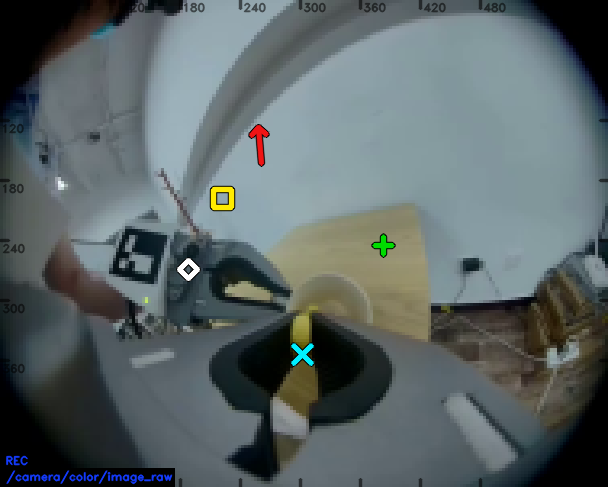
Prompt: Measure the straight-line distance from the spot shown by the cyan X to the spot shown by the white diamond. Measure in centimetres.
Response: 13.2

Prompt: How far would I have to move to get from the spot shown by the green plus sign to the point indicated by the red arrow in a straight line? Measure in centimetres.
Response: 72.9

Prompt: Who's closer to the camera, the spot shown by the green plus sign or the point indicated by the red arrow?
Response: spot shown by the green plus sign

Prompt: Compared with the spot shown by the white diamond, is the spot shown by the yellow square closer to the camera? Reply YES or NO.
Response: NO

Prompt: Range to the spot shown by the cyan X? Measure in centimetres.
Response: 8.2

